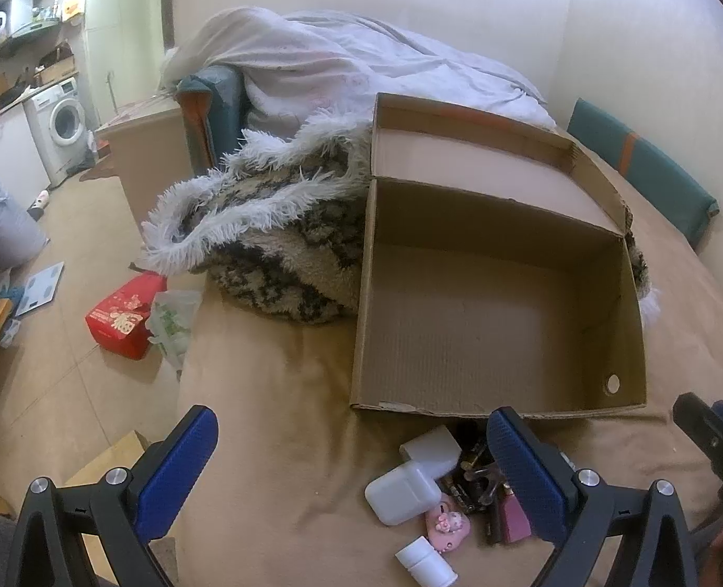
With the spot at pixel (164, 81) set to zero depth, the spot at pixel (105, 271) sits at 33 centimetres.
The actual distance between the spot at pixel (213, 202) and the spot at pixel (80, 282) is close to 112 centimetres.
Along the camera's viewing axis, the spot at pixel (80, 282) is 93 centimetres out.
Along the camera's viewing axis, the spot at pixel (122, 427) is 61 centimetres out.
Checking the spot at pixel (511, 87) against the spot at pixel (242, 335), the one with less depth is the spot at pixel (242, 335).
